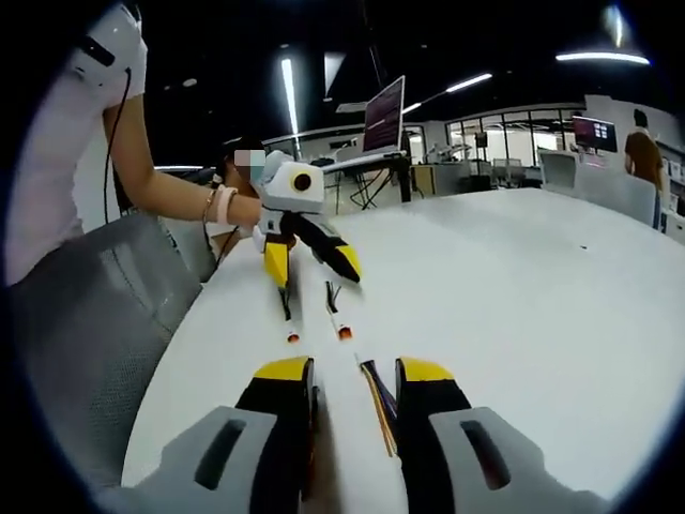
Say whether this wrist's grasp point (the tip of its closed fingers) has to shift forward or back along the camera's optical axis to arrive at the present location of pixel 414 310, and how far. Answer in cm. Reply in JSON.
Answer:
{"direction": "forward", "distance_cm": 6.5}

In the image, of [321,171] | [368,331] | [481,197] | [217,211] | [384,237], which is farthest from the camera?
[481,197]

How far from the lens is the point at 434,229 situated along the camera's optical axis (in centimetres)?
38.7

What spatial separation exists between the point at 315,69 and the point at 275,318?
3.975 metres

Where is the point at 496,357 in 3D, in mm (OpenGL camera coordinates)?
(101, -67, -122)

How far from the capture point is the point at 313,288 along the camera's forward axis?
10.30 inches

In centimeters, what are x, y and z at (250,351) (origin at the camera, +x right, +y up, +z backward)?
(-8.5, -7.9, -17.1)

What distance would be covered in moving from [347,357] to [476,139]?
5.027 m

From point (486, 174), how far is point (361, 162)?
5171mm

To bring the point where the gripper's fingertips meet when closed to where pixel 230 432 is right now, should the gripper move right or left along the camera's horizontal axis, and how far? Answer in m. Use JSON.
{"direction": "left", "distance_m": 0.050}

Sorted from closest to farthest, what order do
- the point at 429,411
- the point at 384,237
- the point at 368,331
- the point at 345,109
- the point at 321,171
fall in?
the point at 429,411, the point at 368,331, the point at 321,171, the point at 384,237, the point at 345,109

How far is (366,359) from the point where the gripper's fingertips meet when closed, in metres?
0.027

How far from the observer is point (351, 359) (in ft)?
0.500

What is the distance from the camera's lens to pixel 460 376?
0.387 feet

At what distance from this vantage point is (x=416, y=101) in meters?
4.291

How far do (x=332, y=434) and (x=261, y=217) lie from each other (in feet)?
0.823

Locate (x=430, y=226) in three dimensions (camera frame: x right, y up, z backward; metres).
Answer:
(0.155, 0.064, -0.409)

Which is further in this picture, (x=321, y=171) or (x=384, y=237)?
(x=384, y=237)

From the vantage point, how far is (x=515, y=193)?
643 mm

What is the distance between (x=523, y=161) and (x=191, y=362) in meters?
6.056

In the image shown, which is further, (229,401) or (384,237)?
(384,237)

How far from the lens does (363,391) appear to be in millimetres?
125

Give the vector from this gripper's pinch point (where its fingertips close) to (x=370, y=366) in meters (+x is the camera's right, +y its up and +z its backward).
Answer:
(0.003, -0.016, -0.011)

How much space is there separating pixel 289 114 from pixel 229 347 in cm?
530.0

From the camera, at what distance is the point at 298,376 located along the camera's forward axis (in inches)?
3.49

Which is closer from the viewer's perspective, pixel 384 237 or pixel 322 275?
pixel 322 275

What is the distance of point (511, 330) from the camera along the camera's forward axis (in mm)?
139
